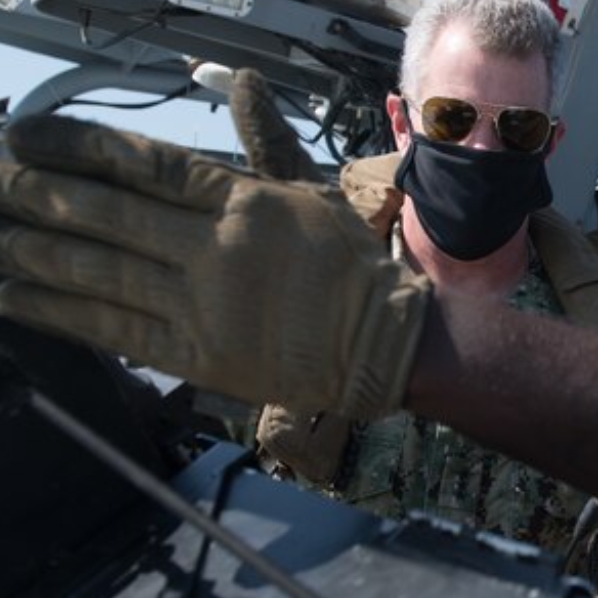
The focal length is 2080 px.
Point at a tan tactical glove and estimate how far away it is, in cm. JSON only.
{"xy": [191, 265], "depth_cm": 112.5}
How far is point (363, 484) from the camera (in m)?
1.893
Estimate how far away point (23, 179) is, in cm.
113.9
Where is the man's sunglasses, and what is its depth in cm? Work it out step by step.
Position in the image: (500, 117)
Endpoints: (418, 111), (549, 132)
Size in the image = sqrt((549 - 418)**2 + (132 - 111)**2) = 133 px
Real size ~ 12.1 cm
Depth = focal length * real size / size in the image = 2080 * 12.1 / 133 = 189.2 cm
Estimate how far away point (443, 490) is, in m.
1.903
